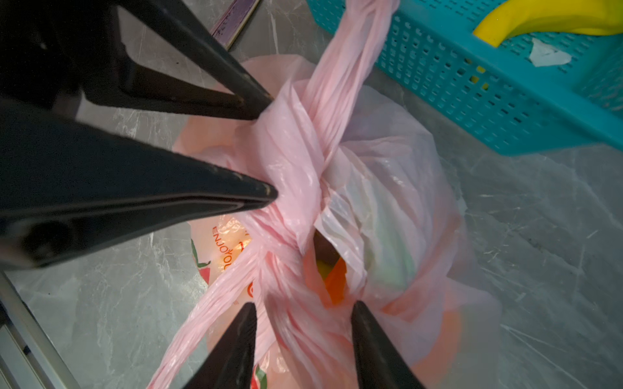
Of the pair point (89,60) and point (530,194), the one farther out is point (530,194).
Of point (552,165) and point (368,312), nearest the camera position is point (368,312).
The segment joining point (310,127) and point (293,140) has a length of 0.9 centimeters.
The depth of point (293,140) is 9.7 centimeters.
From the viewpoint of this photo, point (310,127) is 9.5 centimeters away.
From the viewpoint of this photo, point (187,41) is 7.7 centimeters away.
